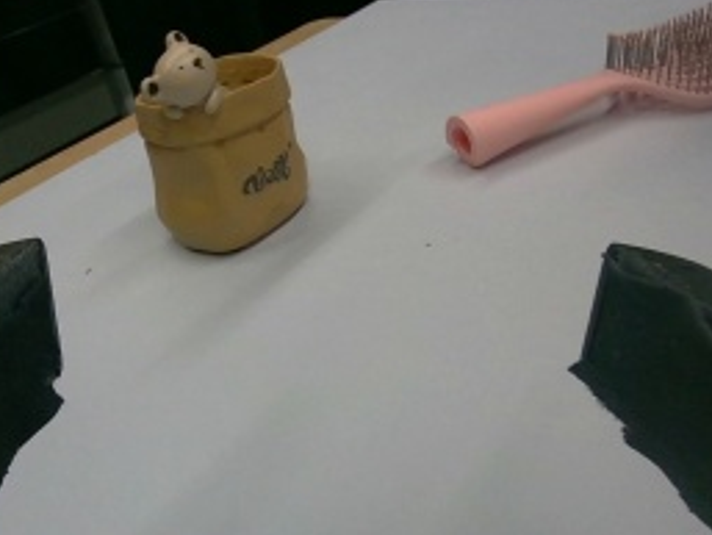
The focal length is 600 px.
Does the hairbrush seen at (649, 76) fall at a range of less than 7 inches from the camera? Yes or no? no
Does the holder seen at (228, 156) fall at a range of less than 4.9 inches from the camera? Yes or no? no
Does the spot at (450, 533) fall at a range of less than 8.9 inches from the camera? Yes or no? yes
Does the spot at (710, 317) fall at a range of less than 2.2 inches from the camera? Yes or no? no
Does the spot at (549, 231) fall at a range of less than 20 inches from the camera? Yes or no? yes
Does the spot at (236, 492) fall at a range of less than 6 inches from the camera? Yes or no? no
